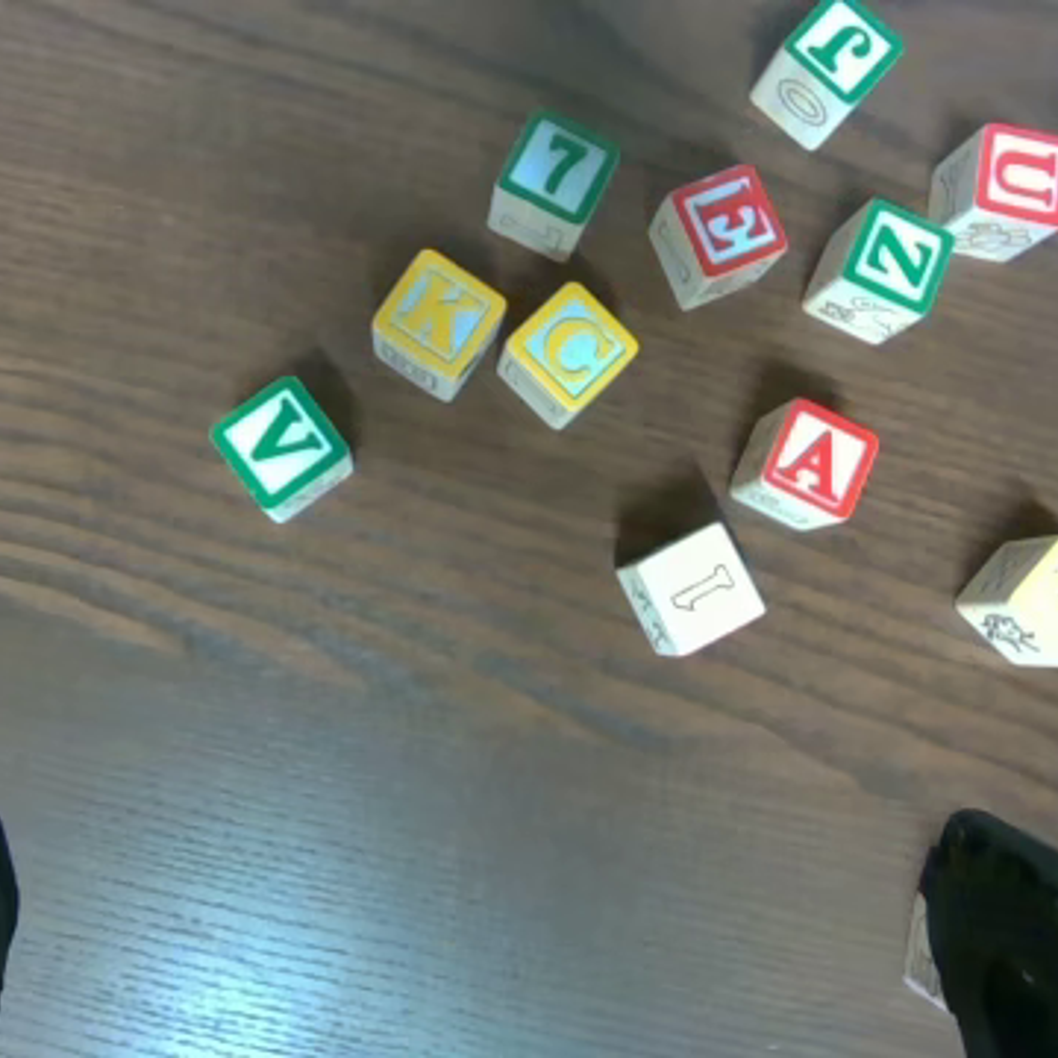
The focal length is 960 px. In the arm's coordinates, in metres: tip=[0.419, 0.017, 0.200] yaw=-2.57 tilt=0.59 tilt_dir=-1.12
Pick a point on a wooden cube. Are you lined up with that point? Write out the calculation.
Wooden cube: at (1047, 603)
Spot straight below the gripper: (402, 725)
Error right in the image ≈ 0.191 m
Error up in the image ≈ 0.039 m
Image right, in the arm's axes = (cos(yaw), sin(yaw)) = (cos(-2.57), sin(-2.57)) = (-0.841, -0.541)
Image up, in the arm's axes = (-sin(yaw), cos(yaw)) = (0.541, -0.841)
Move = error right × image right + error up × image up = 0.191 × (-0.841, -0.541) + 0.039 × (0.541, -0.841) = (-0.140, -0.136) m
Goal = tip + move = (0.419, 0.017) + (-0.140, -0.136) = (0.279, -0.119) m
Length of the move = √((-0.140)² + (-0.136)²) = 0.195 m
Lined up (within 0.02 m)? 0.195 ≥ 0.02, so no
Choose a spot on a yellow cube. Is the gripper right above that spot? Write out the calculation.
Yellow cube: at (568, 351)
Spot straight below the gripper: (402, 725)
Error right in the image ≈ 0.046 m
Error up in the image ≈ 0.112 m
Image right, in the arm's axes = (cos(yaw), sin(yaw)) = (cos(-2.57), sin(-2.57)) = (-0.841, -0.541)
Image up, in the arm's axes = (-sin(yaw), cos(yaw)) = (0.541, -0.841)
Move = error right × image right + error up × image up = 0.046 × (-0.841, -0.541) + 0.112 × (0.541, -0.841) = (0.022, -0.119) m
Goal = tip + move = (0.419, 0.017) + (0.022, -0.119) = (0.441, -0.102) m
Length of the move = √(0.022² + (-0.119)²) = 0.121 m
Lined up (within 0.02 m)? 0.121 ≥ 0.02, so no
